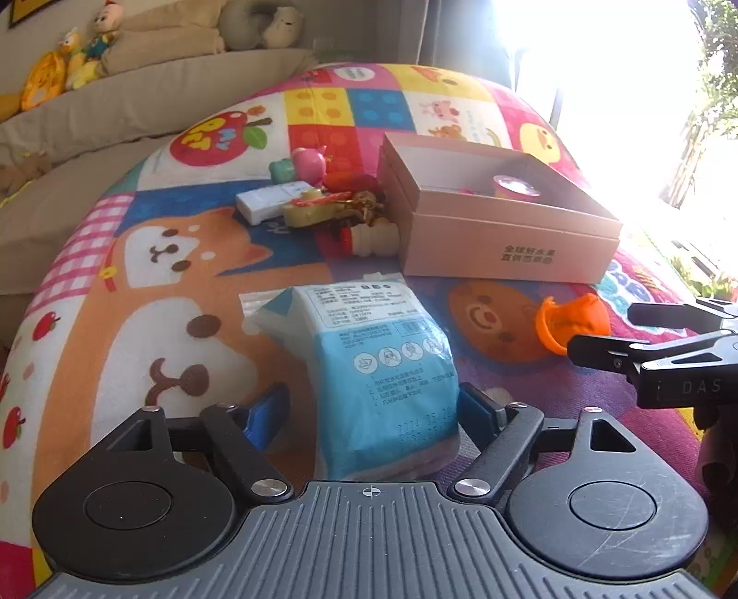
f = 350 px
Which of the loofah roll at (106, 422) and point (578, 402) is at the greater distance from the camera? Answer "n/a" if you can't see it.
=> n/a
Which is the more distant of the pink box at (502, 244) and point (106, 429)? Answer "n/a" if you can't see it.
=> the pink box at (502, 244)
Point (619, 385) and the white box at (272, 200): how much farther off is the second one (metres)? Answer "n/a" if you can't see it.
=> around 0.123 m
